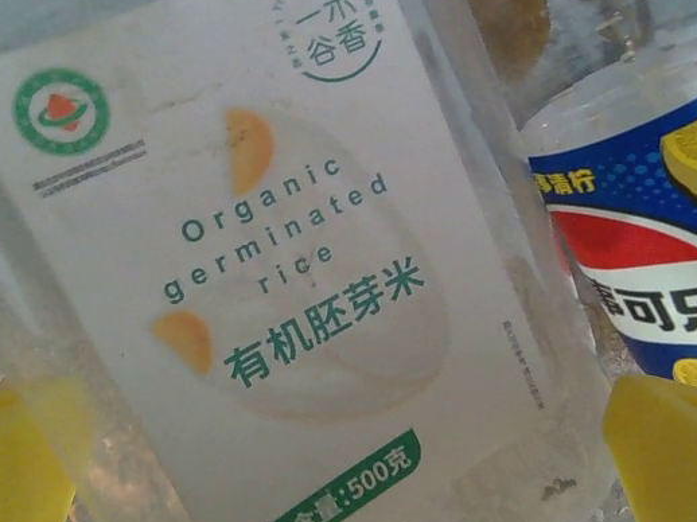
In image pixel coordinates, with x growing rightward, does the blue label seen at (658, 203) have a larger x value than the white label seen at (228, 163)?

yes

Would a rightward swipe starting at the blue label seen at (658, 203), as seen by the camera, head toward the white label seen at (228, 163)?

no

